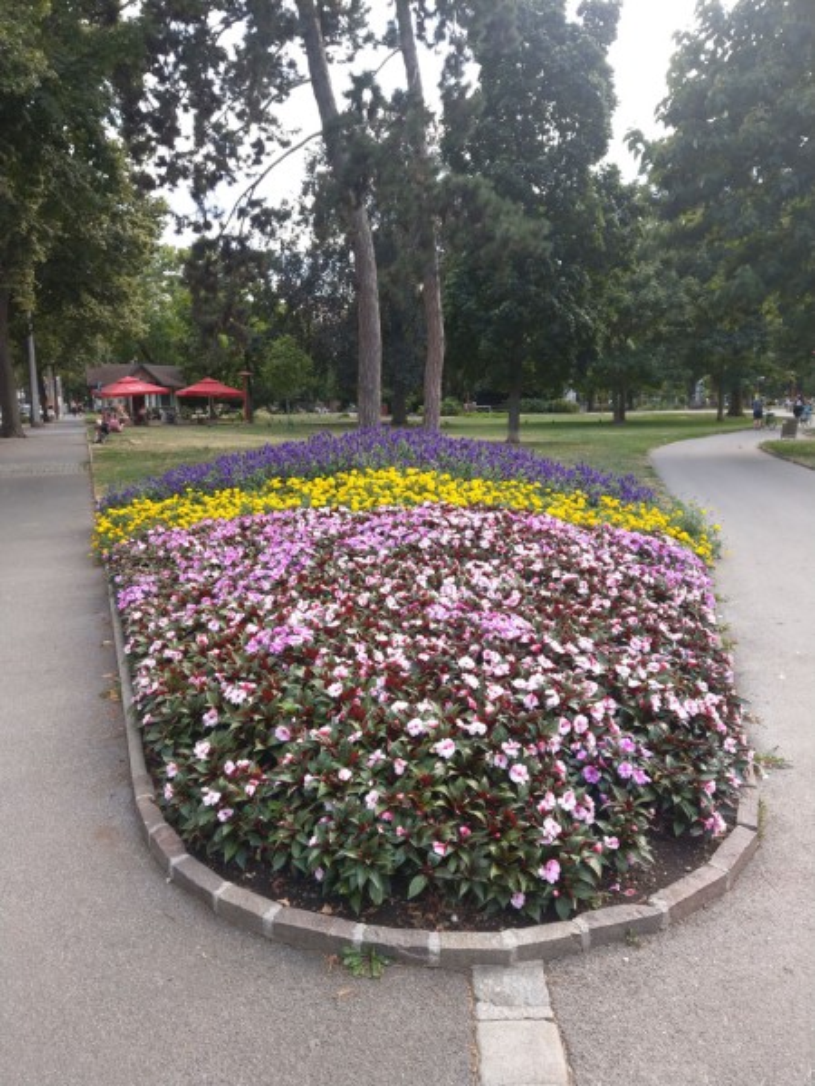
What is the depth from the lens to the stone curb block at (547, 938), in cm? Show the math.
Opposite edges: (517, 948), (588, 934)
True span across the line of sight ≈ 25.3 cm
Span in pixels = √((588 - 517)² + (948 - 934)²) = 72 px
Focal length ≈ 830 px
Distance = focal length · true span / span in pixels = 830 · 25.3 / 72 = 291.7 cm
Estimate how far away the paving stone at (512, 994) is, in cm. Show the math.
Opposite edges: (472, 990), (548, 990)
True span across the line of sight ≈ 25.3 cm
Span in pixels = 548 - 472 = 76 px
Distance = focal length · true span / span in pixels = 830 · 25.3 / 76 = 276.3 cm
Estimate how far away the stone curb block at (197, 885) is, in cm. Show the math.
Opposite edges: (171, 861), (220, 896)
True span across the line of sight ≈ 23.6 cm
Span in pixels = √((220 - 171)² + (896 - 861)²) = 60 px
Distance = focal length · true span / span in pixels = 830 · 23.6 / 60 = 326.5 cm
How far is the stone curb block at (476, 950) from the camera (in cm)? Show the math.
Opposite edges: (439, 950), (516, 950)
True span across the line of sight ≈ 26.5 cm
Span in pixels = 516 - 439 = 77 px
Distance = focal length · true span / span in pixels = 830 · 26.5 / 77 = 285.6 cm
